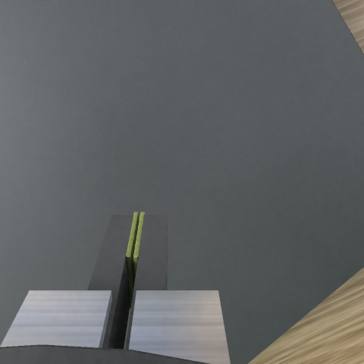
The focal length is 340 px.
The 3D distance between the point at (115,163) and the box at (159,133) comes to 0.9 inches.
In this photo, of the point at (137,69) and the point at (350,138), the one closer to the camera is the point at (137,69).
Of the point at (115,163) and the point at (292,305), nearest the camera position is the point at (115,163).
